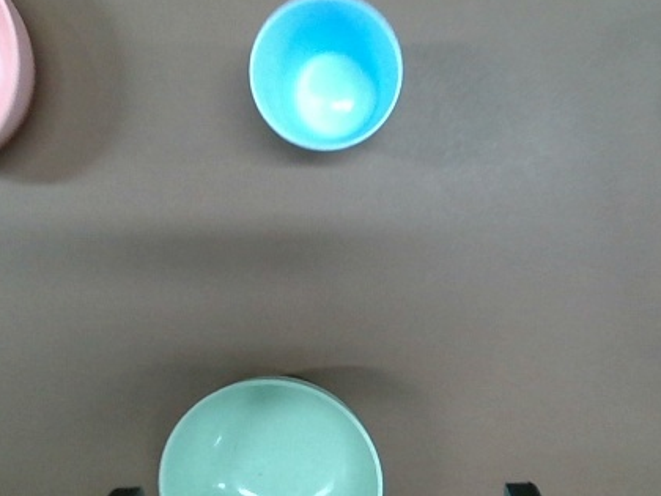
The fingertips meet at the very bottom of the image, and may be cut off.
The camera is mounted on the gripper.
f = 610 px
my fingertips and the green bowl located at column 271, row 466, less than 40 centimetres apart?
Yes
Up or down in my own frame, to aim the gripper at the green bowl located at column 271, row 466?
In gripper coordinates, pointing straight at the green bowl located at column 271, row 466 requires the gripper to move down.
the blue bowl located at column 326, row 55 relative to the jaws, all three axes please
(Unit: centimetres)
The blue bowl located at column 326, row 55 is 1.2 centimetres to the left, 16.8 centimetres up and 23.6 centimetres forward.
